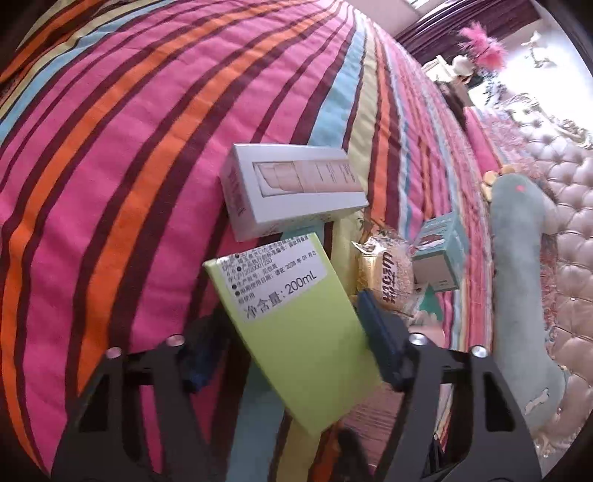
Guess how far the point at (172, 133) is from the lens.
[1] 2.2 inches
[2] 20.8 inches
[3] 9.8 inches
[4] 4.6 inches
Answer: [4] 4.6 inches
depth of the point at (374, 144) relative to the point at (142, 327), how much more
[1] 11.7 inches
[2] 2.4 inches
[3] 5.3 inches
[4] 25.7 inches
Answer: [3] 5.3 inches
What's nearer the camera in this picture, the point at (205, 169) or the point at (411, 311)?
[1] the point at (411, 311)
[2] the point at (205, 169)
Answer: [2] the point at (205, 169)
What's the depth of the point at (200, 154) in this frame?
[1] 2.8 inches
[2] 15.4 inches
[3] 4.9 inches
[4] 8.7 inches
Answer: [3] 4.9 inches
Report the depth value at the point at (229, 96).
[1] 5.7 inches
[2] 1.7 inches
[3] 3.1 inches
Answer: [1] 5.7 inches
